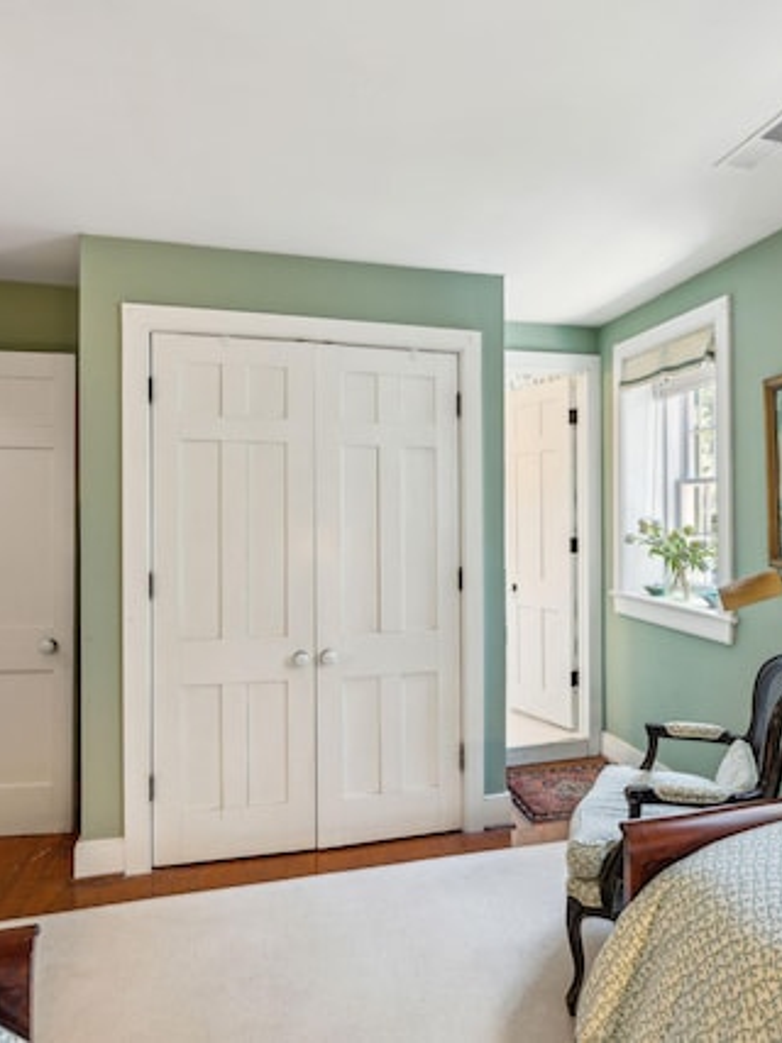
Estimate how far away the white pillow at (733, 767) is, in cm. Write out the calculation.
Opposite edges: (736, 740), (736, 795)
Actual size ~ 18.1 cm
Size in the image = 795 - 740 = 55 px
Focal length ~ 720 px
Distance = focal length * actual size / size in the image = 720 * 18.1 / 55 = 236.9 cm
